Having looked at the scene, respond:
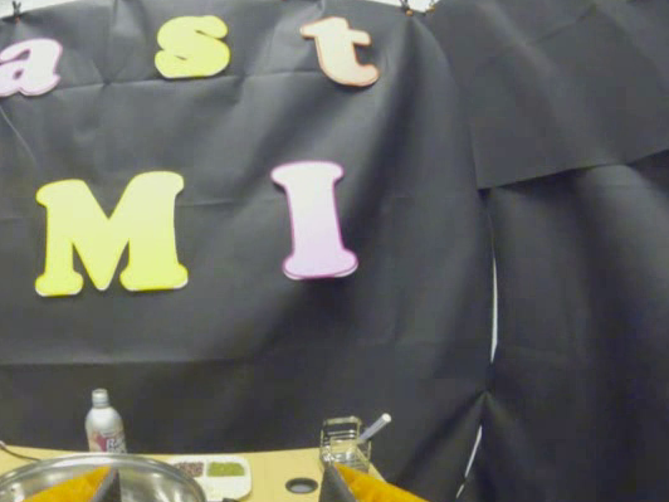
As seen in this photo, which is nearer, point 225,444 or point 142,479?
point 142,479

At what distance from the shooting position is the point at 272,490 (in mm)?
540

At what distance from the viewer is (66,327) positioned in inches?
29.12

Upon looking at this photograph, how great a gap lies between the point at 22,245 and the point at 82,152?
0.985 feet

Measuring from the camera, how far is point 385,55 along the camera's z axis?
3.448 feet

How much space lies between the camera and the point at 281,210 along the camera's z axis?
91.2 centimetres

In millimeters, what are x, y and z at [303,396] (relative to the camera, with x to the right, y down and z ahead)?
(-59, 372, 861)

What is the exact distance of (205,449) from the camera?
78.4 cm

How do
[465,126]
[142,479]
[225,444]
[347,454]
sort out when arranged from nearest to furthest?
[142,479]
[347,454]
[225,444]
[465,126]

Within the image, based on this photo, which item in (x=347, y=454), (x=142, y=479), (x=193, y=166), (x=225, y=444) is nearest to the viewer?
(x=142, y=479)

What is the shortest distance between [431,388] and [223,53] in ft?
3.657

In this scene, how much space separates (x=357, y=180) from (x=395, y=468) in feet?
2.630

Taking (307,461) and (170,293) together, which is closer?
(307,461)

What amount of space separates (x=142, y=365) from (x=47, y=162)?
622 millimetres

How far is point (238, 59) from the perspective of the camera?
3.177ft

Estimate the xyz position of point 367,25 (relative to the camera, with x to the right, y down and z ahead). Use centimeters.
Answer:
(16.5, -79.4, 107.5)

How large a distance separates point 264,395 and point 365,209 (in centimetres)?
53.6

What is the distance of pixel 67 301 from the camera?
752 mm

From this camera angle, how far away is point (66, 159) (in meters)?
0.808

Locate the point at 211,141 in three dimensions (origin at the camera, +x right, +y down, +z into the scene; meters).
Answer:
(-0.275, -0.307, 0.912)

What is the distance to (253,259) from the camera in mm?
880

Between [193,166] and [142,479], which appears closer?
[142,479]

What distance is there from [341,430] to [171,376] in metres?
0.406
